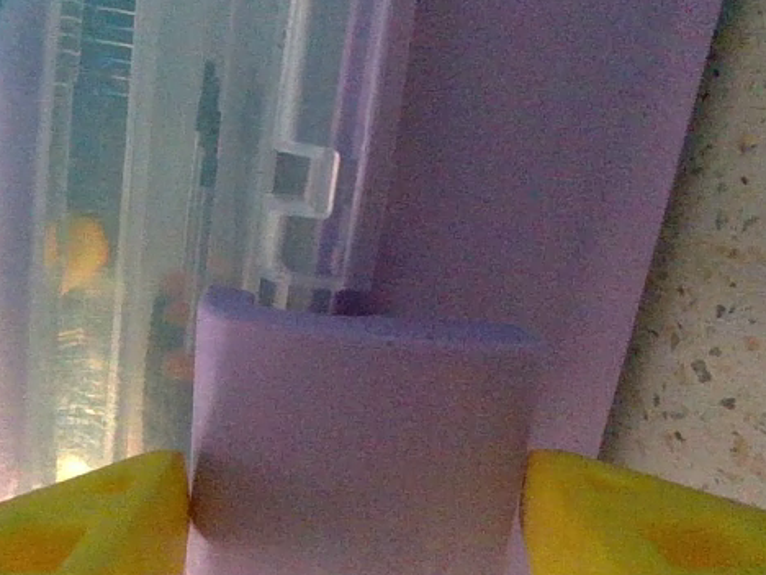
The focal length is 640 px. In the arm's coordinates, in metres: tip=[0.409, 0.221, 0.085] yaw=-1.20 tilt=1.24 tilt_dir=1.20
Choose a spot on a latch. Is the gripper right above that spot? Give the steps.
Latch: pixel (359, 454)
Spot straight below the gripper: (355, 483)
Offset right in the image ≈ 0.009 m
Offset up in the image ≈ 0.005 m
Image right, in the arm's axes = (cos(yaw), sin(yaw)) = (cos(-1.20), sin(-1.20)) = (0.362, -0.932)
Image up, in the arm's axes = (-sin(yaw), cos(yaw)) = (0.932, 0.362)
Move = offset right × image right + offset up × image up = 0.009 × (0.362, -0.932) + 0.005 × (0.932, 0.362) = (0.008, -0.007) m
New position = tip + move = (0.409, 0.221) + (0.008, -0.007) = (0.417, 0.214) m
Distance to move = √(0.008² + (-0.007)²) = 0.011 m
Lined up (within 0.02 m)? 0.011 < 0.02, so yes
